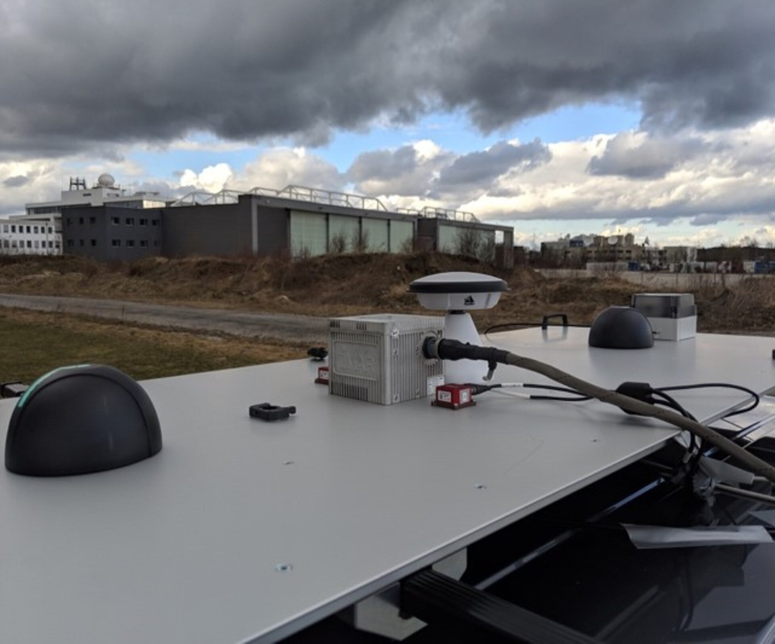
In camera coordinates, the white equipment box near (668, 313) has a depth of 2.07 m.
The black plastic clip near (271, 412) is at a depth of 1.30 m.
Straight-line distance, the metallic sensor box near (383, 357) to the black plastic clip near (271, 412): 0.19 m.
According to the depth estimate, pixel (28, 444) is 1.08 m from the camera.
